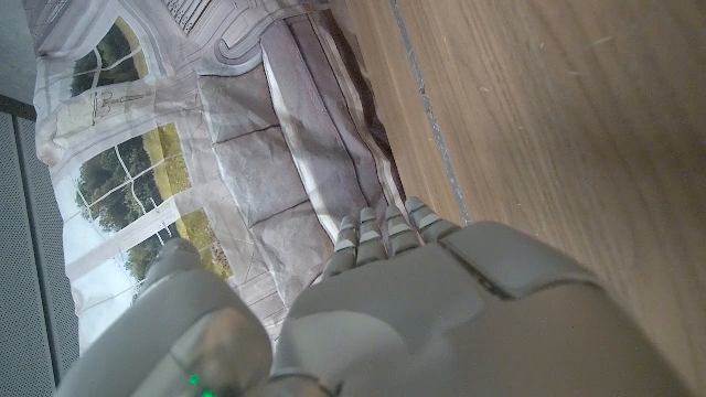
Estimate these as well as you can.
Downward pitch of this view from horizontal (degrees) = 0
